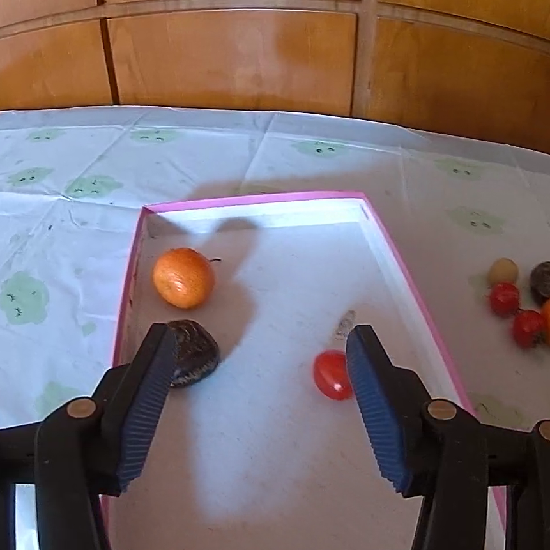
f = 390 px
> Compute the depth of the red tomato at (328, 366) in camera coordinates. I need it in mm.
206 millimetres
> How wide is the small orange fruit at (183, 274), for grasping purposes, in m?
0.041 metres
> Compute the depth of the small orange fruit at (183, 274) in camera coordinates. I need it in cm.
24.4 centimetres
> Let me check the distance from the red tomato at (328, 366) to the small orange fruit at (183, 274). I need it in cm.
10.6 centimetres
